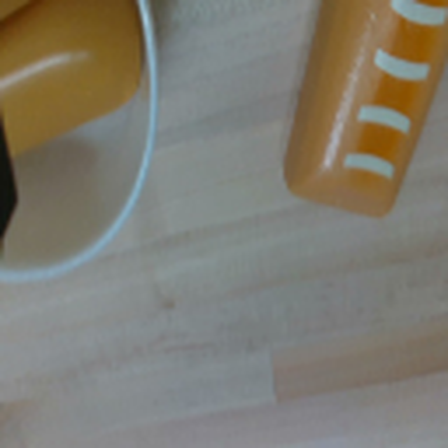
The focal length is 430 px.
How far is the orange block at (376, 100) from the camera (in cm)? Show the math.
Real span: about 4.4 cm
Opposite edges: (306, 84), (425, 112)
Span in pixels = sqrt((425 - 306)^2 + (112 - 84)^2) = 122 px
Distance from the camera = focal length * real span / span in pixels = 430 * 4.4 / 122 = 15.5 cm
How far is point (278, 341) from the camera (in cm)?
24.9
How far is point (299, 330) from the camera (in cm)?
24.6
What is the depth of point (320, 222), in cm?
21.2
